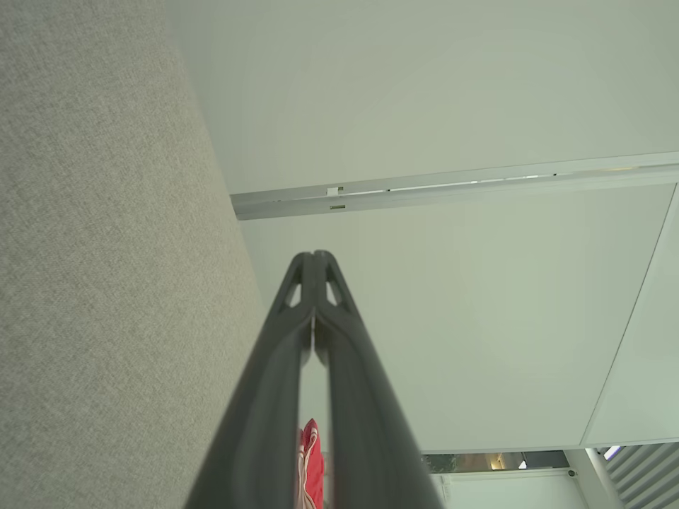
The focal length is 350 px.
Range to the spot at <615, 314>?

930 mm.

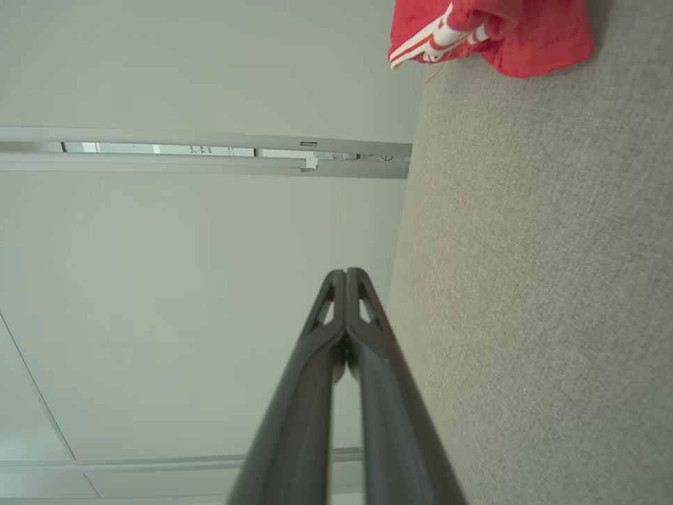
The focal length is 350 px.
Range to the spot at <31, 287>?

797 mm.

